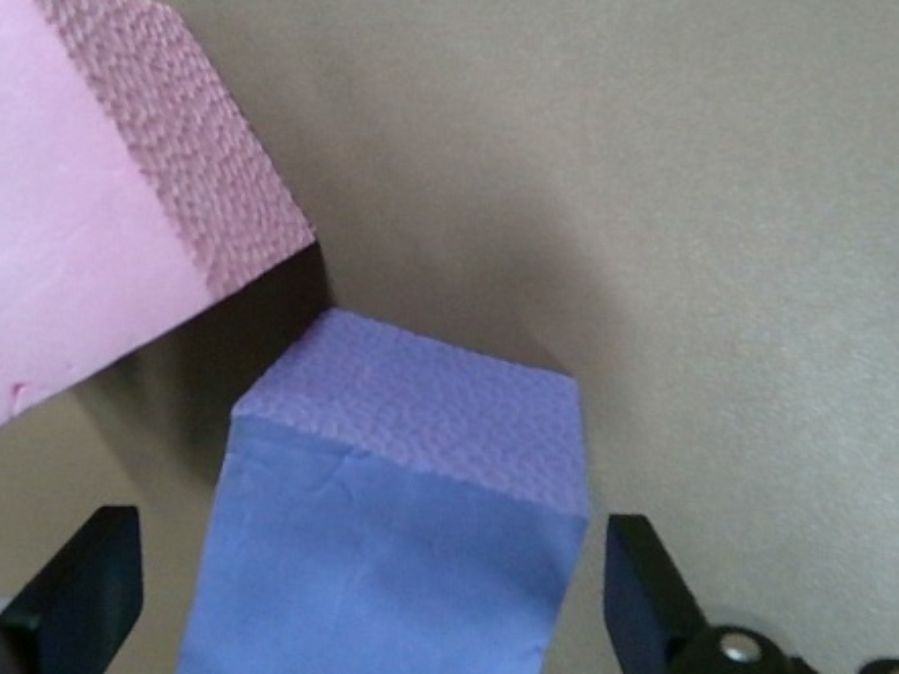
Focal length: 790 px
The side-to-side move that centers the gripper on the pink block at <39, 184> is 4.9 centimeters left.
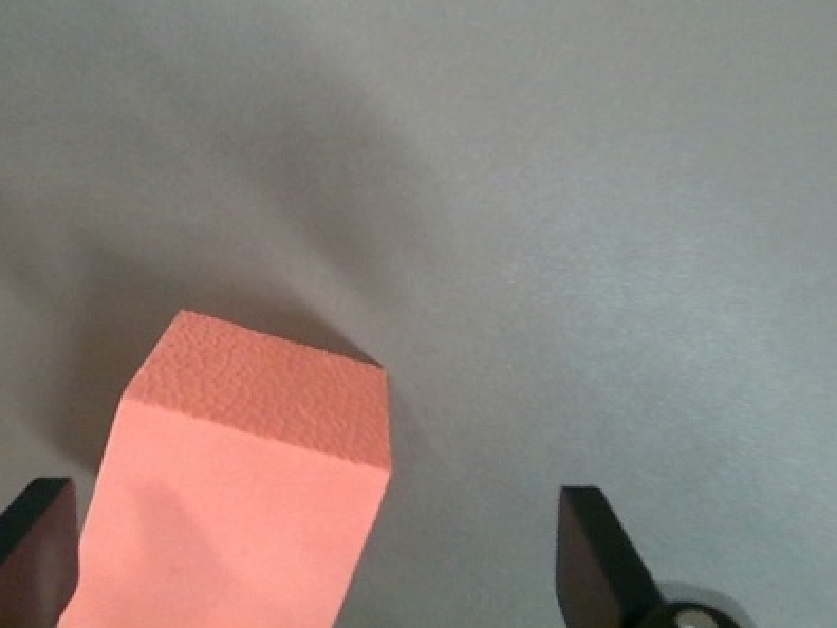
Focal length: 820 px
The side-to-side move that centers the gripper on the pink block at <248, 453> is 1.5 centimeters left.
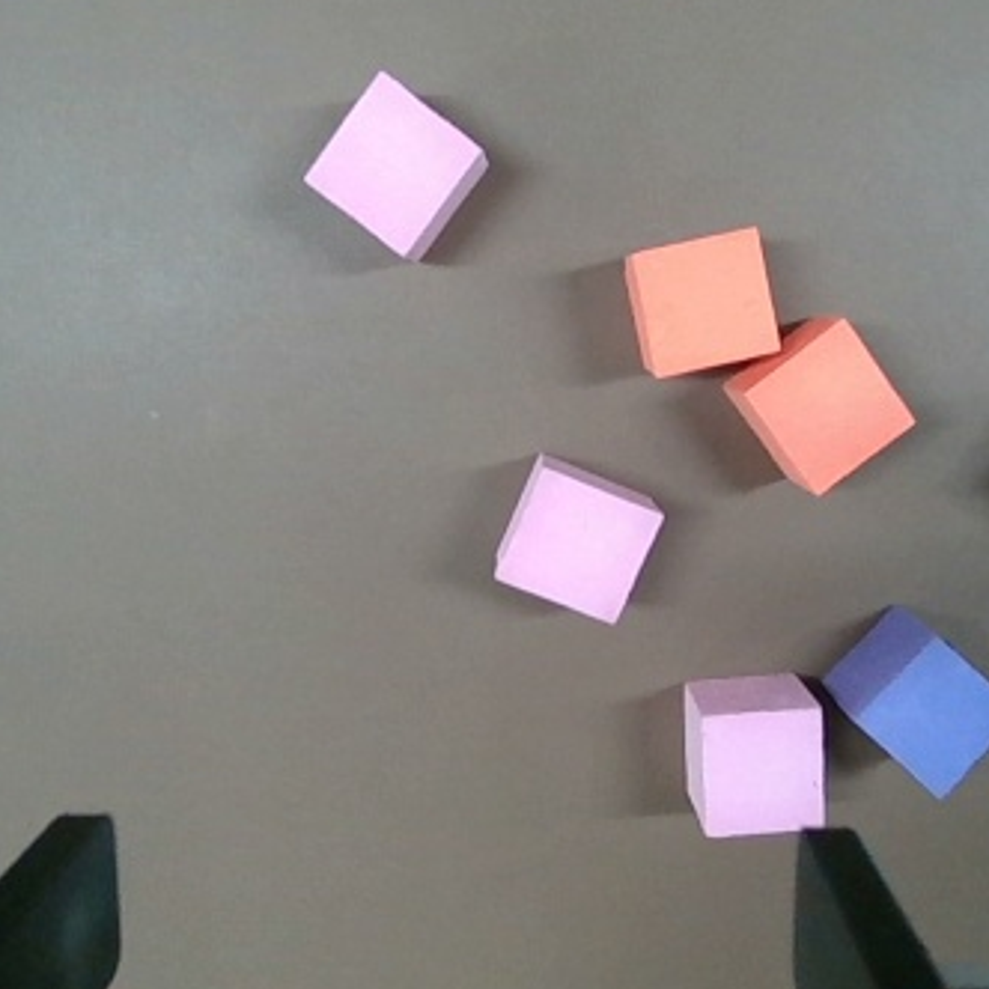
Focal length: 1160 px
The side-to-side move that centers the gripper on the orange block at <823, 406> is 14.9 centimeters right.
